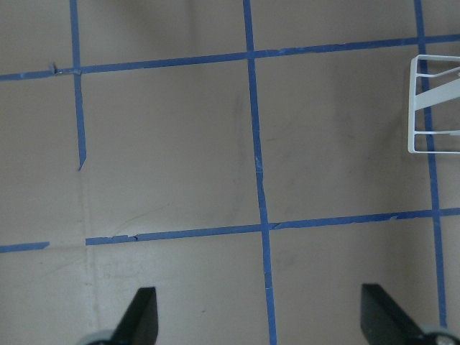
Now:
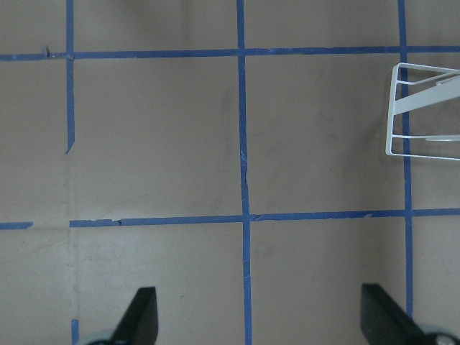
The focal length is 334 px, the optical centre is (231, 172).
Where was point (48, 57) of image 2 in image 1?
[55, 73]
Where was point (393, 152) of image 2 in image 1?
[416, 149]
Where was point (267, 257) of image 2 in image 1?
[289, 266]
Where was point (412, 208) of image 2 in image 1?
[440, 207]
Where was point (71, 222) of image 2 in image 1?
[87, 240]
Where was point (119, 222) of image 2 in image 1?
[135, 237]
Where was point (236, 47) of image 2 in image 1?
[244, 50]
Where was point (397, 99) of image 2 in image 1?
[417, 93]
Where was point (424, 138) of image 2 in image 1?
[448, 133]
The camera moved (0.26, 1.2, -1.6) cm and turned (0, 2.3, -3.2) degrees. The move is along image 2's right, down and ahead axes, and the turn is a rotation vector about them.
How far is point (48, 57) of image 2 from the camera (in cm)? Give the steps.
Match in image 1: (55, 73)
Lens distortion: small
With the camera's turn undone = (55, 73) rotated by (0, -2.3, 3.2) degrees = (43, 61)
Shift in x = 43 - 48 = -5 px, too small to triangulate
Estimated depth ≈ 47.1 cm
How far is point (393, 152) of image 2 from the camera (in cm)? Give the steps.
Match in image 1: (416, 149)
Lens distortion: small
With the camera's turn undone = (416, 149) rotated by (0, -2.3, 3.2) degrees = (400, 159)
Shift in x = 400 - 393 = 7 px, too small to triangulate
Estimated depth ≈ 48.6 cm
